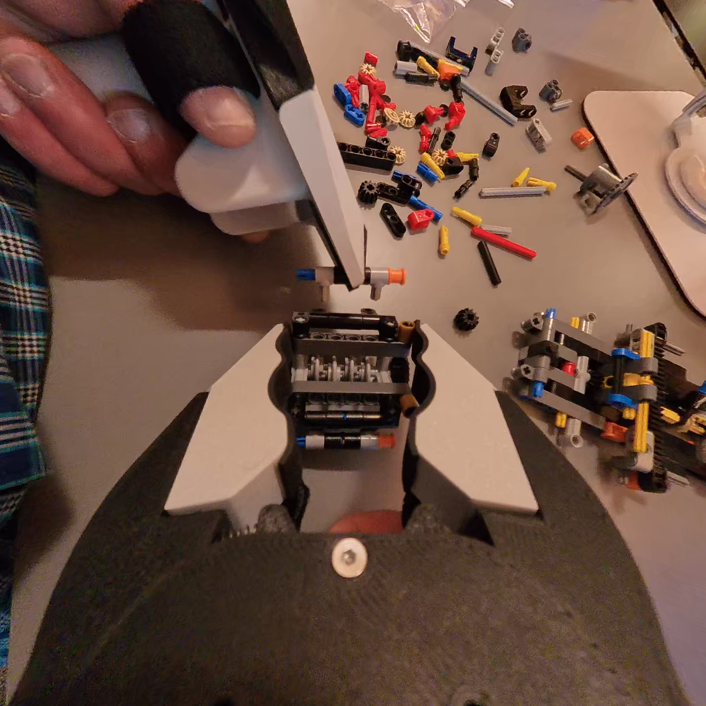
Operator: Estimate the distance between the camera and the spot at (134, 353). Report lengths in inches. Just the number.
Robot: 5.5
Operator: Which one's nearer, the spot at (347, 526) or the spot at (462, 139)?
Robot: spot at (347, 526)
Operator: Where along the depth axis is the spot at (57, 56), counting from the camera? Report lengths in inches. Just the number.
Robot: 4.2
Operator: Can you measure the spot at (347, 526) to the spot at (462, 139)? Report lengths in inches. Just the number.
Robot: 10.6
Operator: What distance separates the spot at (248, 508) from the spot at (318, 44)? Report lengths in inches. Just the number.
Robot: 11.8
